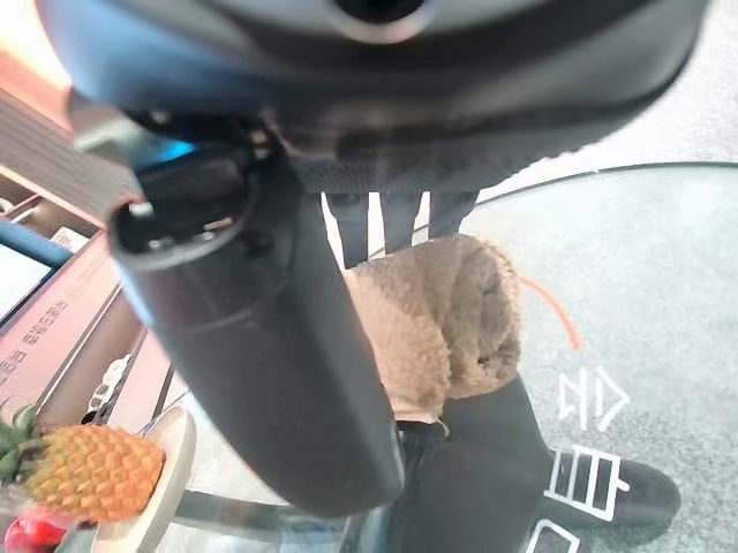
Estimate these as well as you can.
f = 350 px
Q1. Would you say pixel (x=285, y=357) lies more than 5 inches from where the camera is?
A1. No.

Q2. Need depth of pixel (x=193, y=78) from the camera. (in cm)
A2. Approx. 4.5 centimetres.

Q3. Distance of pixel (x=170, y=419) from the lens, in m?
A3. Approx. 0.413 metres.

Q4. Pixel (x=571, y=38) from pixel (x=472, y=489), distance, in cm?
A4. Approx. 20.8 centimetres.

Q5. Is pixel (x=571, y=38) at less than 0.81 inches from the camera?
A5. No.

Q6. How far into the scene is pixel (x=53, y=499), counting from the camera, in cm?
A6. Approx. 31.0 centimetres.

